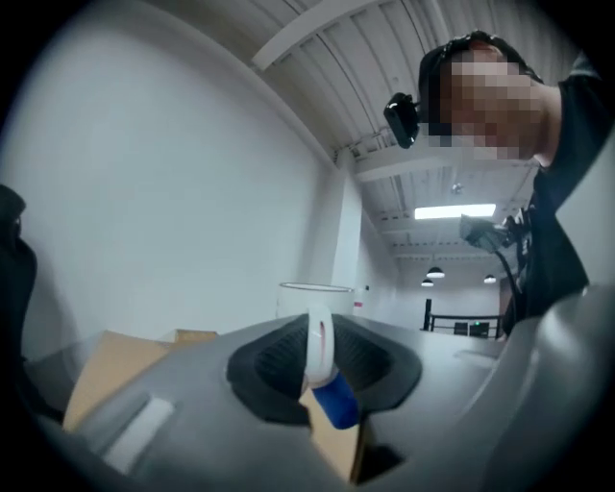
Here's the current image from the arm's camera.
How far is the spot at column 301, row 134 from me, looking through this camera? 119.1 cm
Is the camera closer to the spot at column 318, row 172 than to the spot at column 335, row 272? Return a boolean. false
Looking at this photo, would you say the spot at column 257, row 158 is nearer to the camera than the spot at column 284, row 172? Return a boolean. true
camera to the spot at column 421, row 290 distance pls 402.7 cm
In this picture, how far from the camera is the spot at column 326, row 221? 136.8 cm
